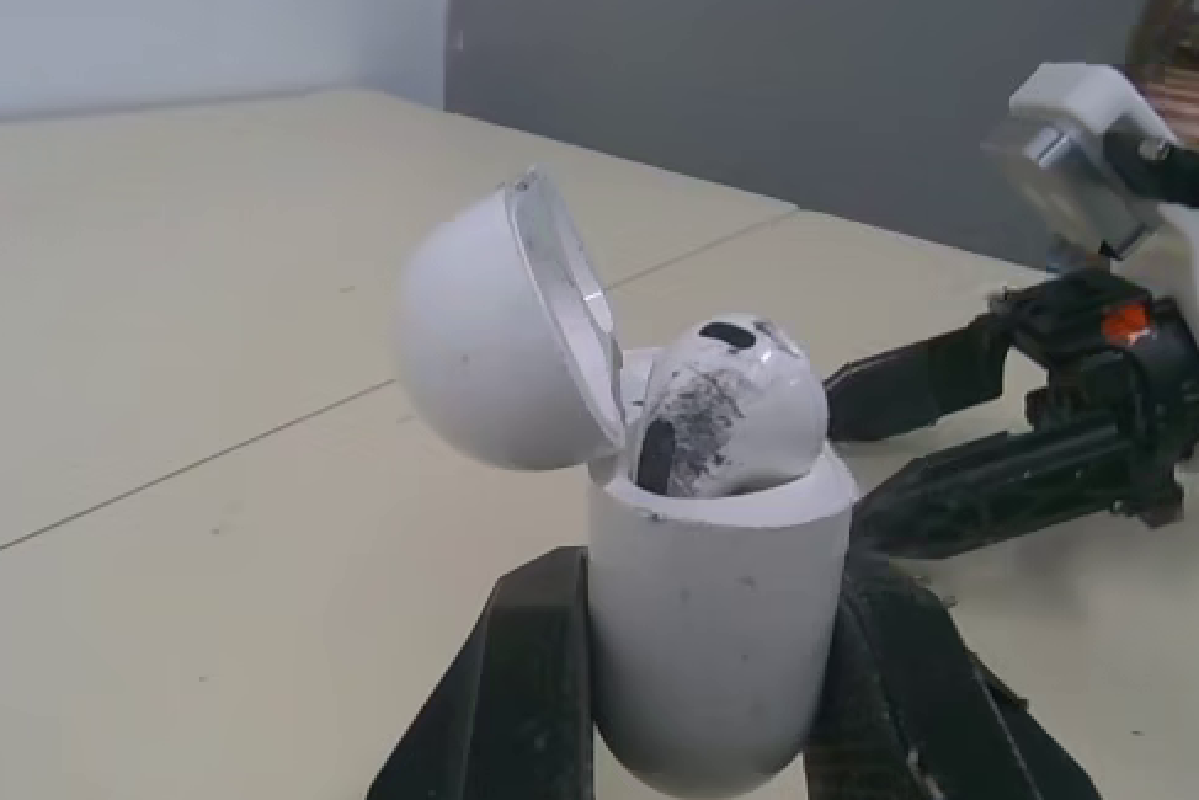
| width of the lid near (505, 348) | 0.7 in |
